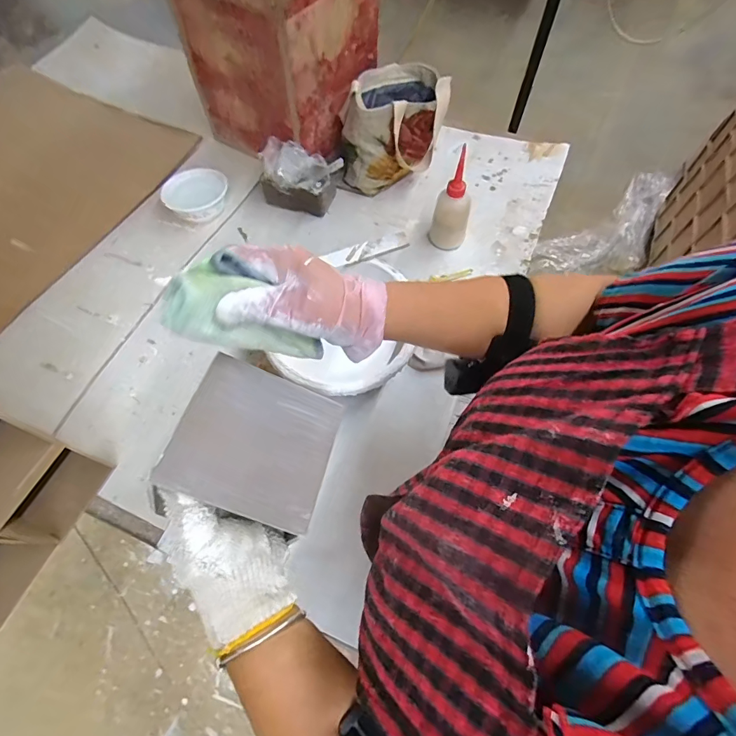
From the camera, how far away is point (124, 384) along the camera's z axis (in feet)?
2.113

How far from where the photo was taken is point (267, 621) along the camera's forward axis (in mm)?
285

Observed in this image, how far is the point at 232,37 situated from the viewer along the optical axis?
663mm

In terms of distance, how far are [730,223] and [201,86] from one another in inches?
48.40

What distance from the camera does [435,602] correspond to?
0.208m

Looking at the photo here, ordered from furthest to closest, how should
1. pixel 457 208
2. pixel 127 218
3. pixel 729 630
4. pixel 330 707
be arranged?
1. pixel 127 218
2. pixel 457 208
3. pixel 330 707
4. pixel 729 630

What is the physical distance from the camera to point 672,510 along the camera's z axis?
0.544ft

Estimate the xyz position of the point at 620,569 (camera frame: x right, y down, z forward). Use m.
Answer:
(0.098, 0.078, 0.164)

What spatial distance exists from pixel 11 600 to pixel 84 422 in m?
0.234

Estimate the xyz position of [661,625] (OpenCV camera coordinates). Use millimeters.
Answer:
(100, 88, 143)

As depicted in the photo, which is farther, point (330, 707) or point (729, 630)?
point (330, 707)

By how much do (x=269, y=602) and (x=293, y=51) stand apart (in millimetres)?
736

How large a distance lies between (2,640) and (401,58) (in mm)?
2621

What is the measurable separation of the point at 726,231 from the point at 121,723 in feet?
4.842

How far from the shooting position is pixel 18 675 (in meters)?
0.497

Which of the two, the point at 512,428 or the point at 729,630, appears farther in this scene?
the point at 512,428

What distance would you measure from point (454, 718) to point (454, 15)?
2.701 m

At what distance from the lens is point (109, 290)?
709mm

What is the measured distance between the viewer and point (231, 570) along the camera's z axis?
27.4 cm

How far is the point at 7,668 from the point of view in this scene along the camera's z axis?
1.638 feet

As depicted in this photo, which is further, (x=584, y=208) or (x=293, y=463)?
(x=584, y=208)

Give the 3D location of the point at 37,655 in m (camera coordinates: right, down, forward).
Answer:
(-0.396, 0.344, 0.506)

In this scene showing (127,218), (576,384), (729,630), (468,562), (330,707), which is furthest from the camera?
(127,218)
